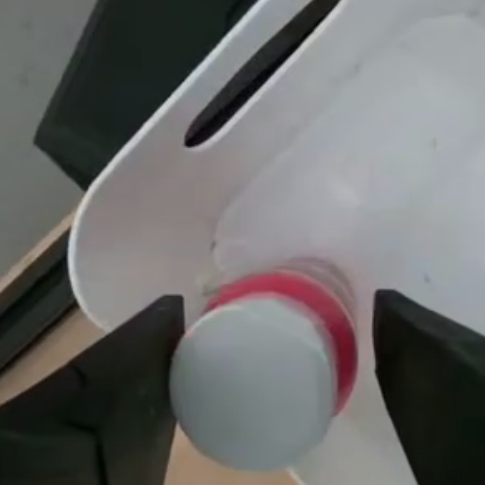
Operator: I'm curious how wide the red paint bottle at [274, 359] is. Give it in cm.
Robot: 2.6 centimetres
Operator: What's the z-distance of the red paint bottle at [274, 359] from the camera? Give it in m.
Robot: 0.084 metres
